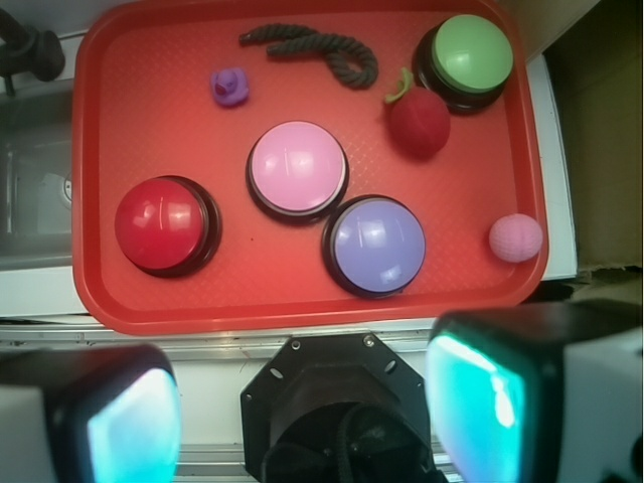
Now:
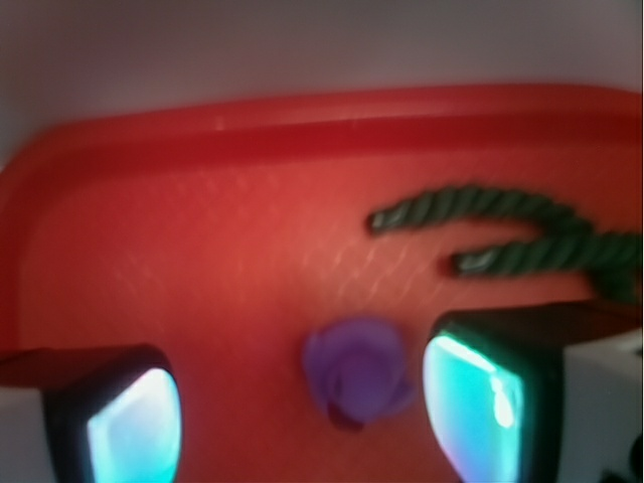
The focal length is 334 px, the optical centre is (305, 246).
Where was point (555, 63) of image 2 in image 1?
out of view
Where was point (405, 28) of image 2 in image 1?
out of view
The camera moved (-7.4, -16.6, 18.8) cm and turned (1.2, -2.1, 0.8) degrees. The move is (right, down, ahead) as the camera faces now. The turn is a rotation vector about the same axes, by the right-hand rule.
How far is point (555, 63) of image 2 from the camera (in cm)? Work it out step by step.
In image 1: out of view, so can't triangulate
Estimated depth ≈ 11.2 cm
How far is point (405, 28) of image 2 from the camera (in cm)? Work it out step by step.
In image 1: out of view, so can't triangulate
Estimated depth ≈ 10.1 cm
